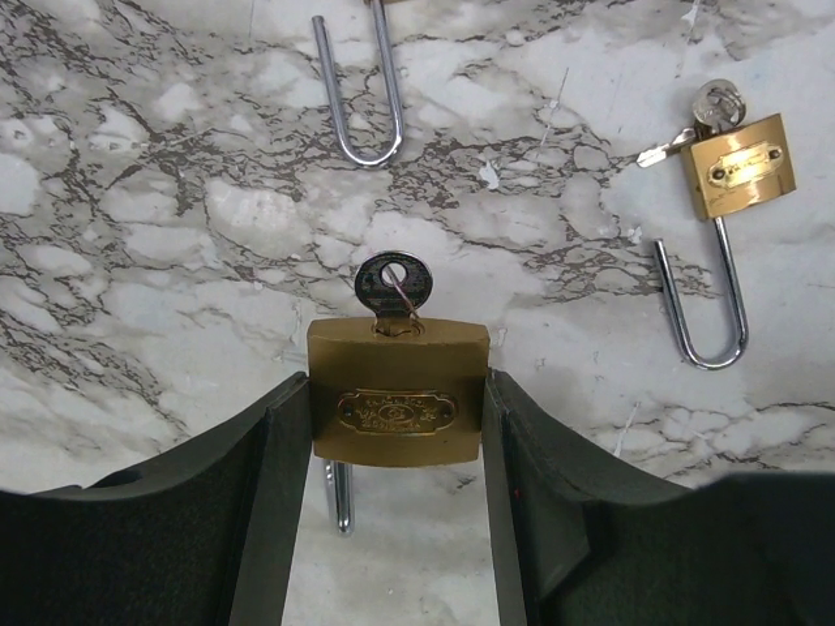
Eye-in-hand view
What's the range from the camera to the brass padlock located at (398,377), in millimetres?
Maybe 132 mm.
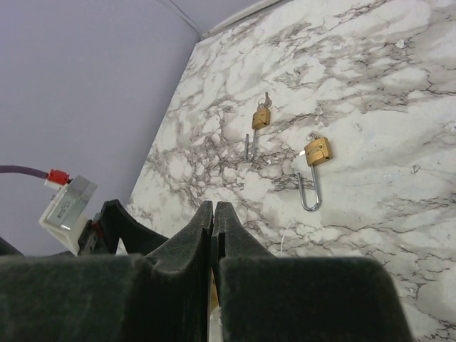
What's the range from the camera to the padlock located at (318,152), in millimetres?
Maybe 322 mm.
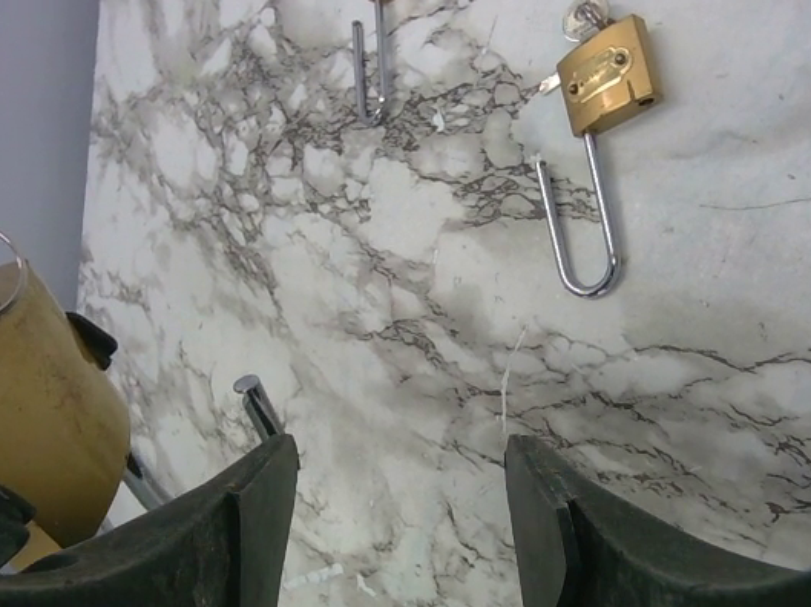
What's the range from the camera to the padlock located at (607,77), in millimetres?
Maybe 188 mm.
